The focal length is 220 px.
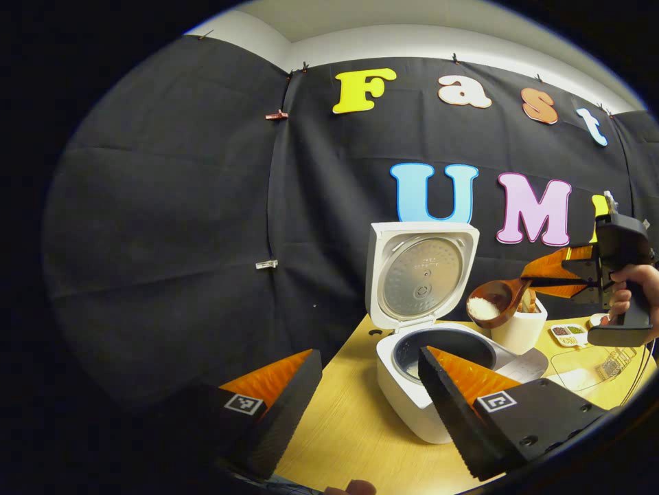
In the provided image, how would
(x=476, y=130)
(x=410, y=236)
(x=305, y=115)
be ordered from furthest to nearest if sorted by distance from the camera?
(x=305, y=115), (x=476, y=130), (x=410, y=236)

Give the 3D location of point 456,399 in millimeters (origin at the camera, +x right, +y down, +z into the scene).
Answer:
(52, 77, 62)

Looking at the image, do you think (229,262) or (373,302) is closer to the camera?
(373,302)

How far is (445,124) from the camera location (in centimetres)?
64.2

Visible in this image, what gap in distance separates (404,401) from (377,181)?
0.773 metres

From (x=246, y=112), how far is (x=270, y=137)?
18.2 cm

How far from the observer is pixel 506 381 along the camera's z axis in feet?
0.203

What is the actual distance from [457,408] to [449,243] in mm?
369

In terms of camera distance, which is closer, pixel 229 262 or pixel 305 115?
pixel 229 262

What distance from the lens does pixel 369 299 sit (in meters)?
0.381

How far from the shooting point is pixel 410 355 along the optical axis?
15.41 inches

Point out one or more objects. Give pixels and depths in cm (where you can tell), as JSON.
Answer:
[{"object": "wooden spoon", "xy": [497, 302]}, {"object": "open rice cooker", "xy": [405, 389], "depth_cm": 25.1}]

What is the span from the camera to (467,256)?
38.9cm

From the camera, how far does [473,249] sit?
38.2 cm

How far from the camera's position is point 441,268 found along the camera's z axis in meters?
0.392

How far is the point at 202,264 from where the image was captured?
63.6cm

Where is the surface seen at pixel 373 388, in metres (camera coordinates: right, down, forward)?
(0.084, 0.356, 0.390)

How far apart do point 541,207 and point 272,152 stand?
3.758 ft
